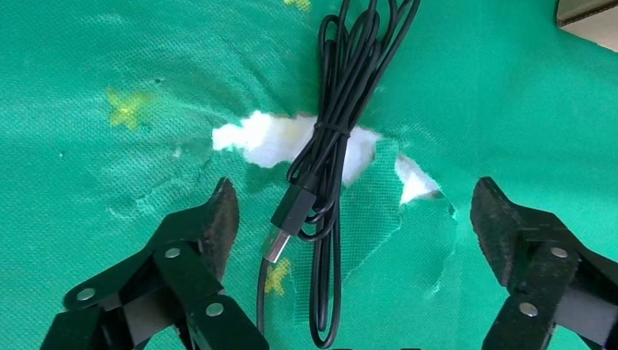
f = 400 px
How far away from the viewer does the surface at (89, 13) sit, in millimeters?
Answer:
157
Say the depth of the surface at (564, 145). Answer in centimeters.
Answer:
21.4
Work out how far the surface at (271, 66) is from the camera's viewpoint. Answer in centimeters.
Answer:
17.4
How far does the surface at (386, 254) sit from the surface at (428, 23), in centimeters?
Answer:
11.4
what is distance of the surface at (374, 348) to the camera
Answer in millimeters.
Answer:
190
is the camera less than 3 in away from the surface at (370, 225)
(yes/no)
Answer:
no
